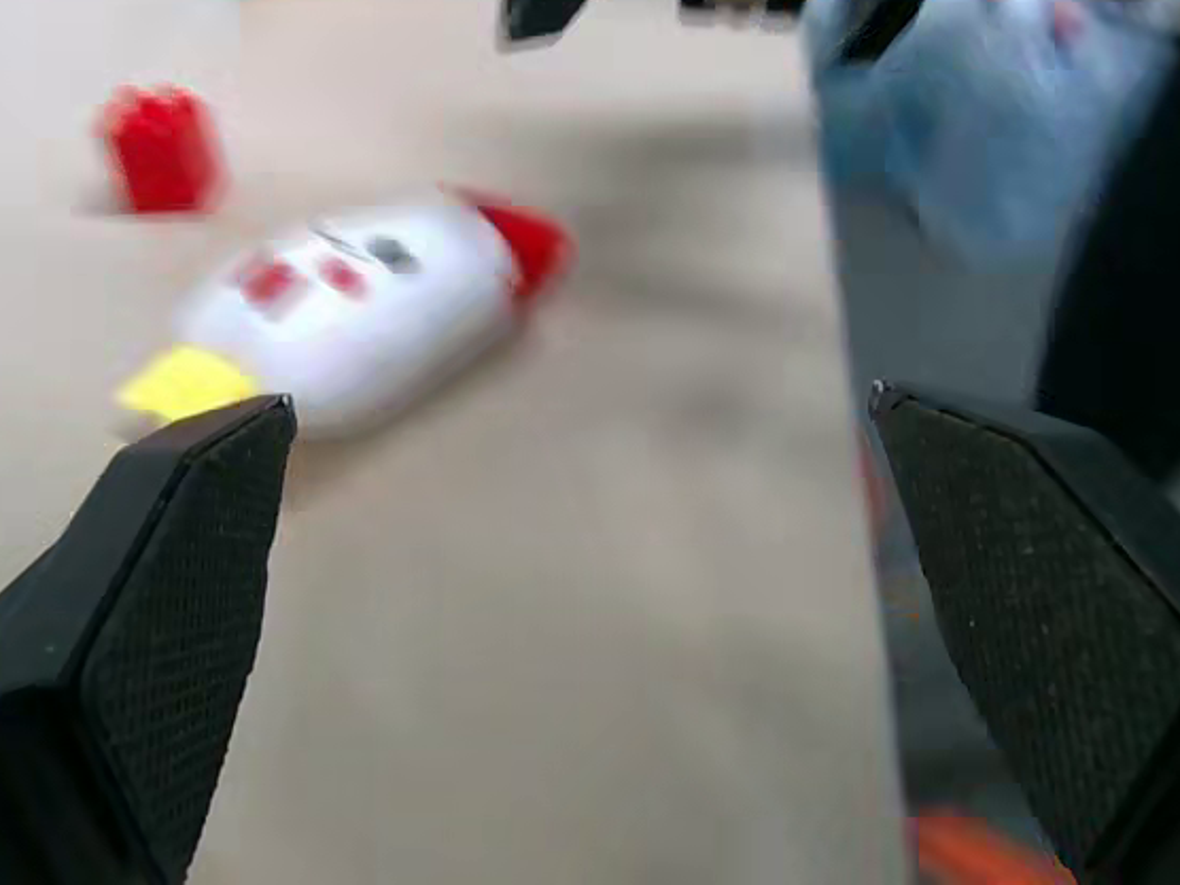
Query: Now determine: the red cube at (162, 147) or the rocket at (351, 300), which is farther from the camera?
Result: red cube
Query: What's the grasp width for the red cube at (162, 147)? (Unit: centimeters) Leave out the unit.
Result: 4.3
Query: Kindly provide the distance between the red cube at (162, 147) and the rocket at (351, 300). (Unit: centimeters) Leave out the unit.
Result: 14.5
